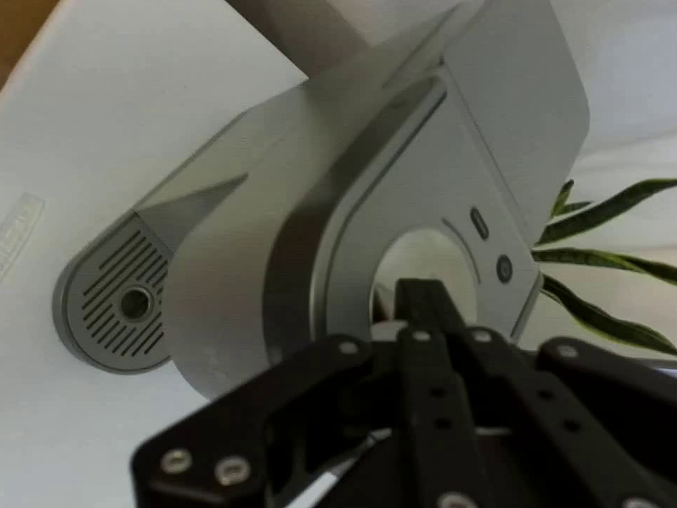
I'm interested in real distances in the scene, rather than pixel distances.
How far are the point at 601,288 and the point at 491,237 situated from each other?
1046mm

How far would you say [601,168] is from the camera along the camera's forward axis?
0.905 metres

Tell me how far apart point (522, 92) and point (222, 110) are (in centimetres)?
32.2

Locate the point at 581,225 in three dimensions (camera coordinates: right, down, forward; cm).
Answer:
(25.1, -3.0, 54.0)

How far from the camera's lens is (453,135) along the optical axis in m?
0.208

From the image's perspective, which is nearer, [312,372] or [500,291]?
[312,372]

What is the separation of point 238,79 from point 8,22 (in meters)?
0.194

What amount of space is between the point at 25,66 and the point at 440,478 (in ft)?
1.415

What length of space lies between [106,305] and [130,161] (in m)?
0.123

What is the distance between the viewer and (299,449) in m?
0.106

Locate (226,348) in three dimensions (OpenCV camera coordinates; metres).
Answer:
(-0.042, 0.036, 0.194)

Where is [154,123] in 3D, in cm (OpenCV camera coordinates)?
(-16.1, -11.4, 45.0)

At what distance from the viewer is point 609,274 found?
113.1cm

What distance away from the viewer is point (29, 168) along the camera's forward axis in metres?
0.381

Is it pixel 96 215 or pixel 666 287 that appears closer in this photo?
pixel 96 215

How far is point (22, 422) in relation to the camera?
36.9 cm

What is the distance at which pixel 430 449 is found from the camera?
8.0 cm

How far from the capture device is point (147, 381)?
0.433 metres

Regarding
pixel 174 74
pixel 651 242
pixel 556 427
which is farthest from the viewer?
pixel 651 242

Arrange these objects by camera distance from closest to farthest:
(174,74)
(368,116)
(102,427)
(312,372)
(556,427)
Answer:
(556,427), (312,372), (368,116), (102,427), (174,74)

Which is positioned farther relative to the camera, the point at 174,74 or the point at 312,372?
the point at 174,74

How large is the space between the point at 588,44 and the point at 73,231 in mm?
683

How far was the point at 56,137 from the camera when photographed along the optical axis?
1.296ft
